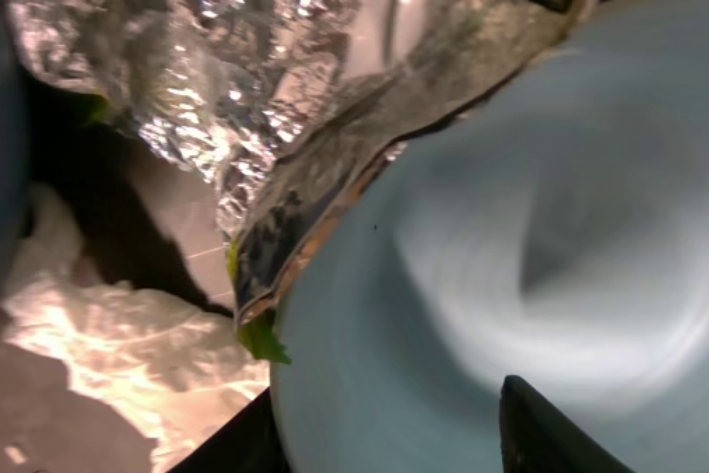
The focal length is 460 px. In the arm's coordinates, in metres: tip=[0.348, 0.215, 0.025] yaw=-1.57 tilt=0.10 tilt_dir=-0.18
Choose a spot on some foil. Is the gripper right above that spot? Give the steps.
Foil: pixel (232, 79)
Where the gripper would land: (387, 416)
Offset right in the picture ~ -0.031 m
Offset up in the picture ~ 0.067 m
Picture right, in the arm's axes = (cos(yaw), sin(yaw)) = (cos(-1.57), sin(-1.57)) = (0.001, -1.000)
Picture up, in the arm's axes = (-sin(yaw), cos(yaw)) = (1.000, 0.001)
Move = offset right * picture right + offset up * picture up = -0.031 * (0.001, -1.000) + 0.067 * (1.000, 0.001) = (0.067, 0.031) m
Goal = tip + move = (0.348, 0.215) + (0.067, 0.031) = (0.415, 0.246) m
Distance to move = sqrt(0.067**2 + 0.031**2) = 0.074 m
Lined up (within 0.02 m)? 0.074 >= 0.02, so no
